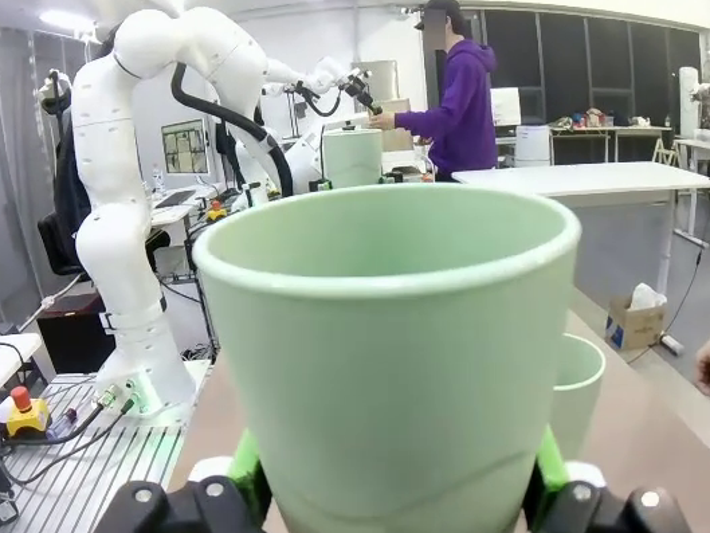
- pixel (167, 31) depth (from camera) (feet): 2.2
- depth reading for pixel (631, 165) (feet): 6.8
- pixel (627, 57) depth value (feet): 17.4
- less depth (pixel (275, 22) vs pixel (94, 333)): pixel (94, 333)
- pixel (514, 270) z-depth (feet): 0.2
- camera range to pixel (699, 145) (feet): 9.9
